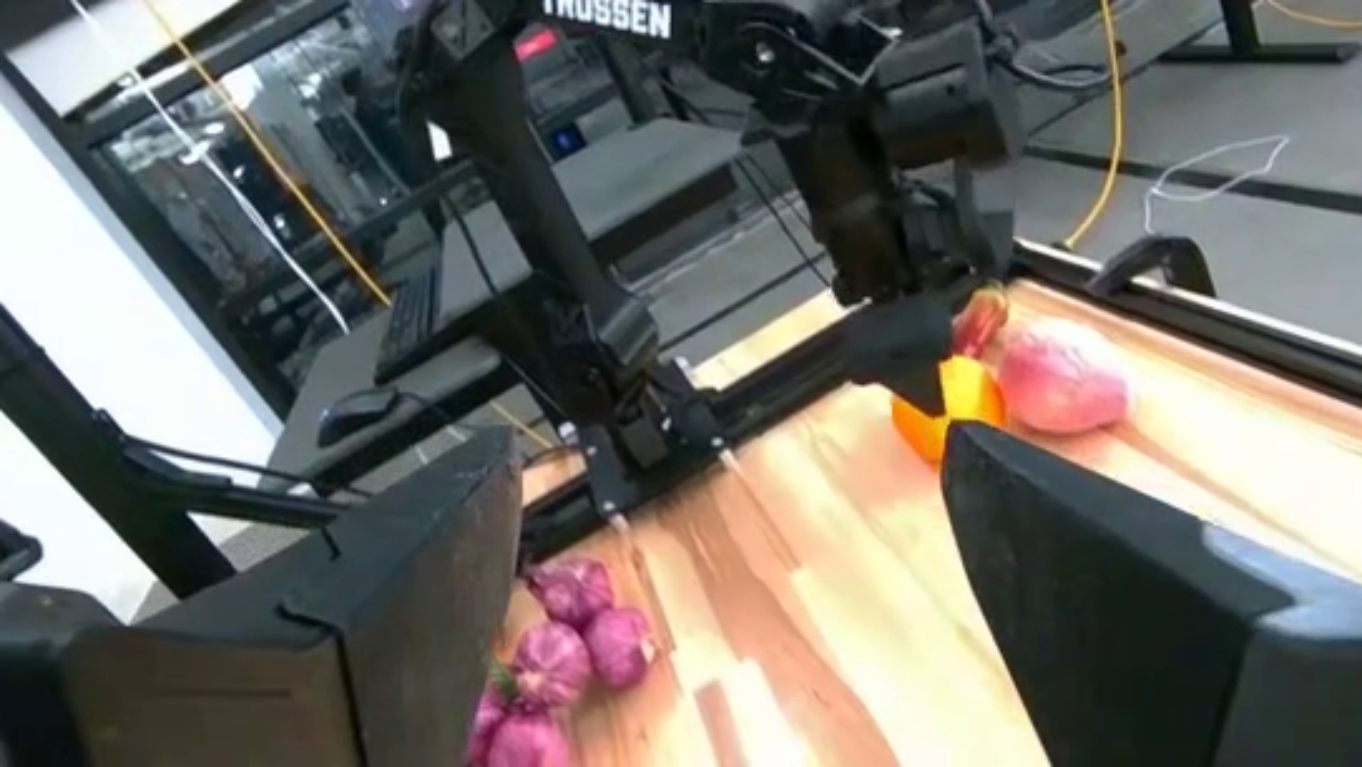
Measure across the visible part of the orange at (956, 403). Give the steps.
Physical span ≈ 7.2 cm
Endpoints: (903, 435), (994, 381)
Span in pixels = √((994 - 903)² + (435 - 381)²) = 106 px
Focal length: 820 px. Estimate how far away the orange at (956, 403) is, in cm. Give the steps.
Distance = focal length · physical span / span in pixels = 820 · 7.2 / 106 = 55.7 cm
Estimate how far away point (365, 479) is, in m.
1.026
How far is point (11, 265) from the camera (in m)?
2.788
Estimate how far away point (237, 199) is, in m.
3.449
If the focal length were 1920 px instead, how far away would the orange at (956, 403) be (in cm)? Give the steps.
Distance = focal length · physical span / span in pixels = 1920 · 7.2 / 106 = 130.4 cm
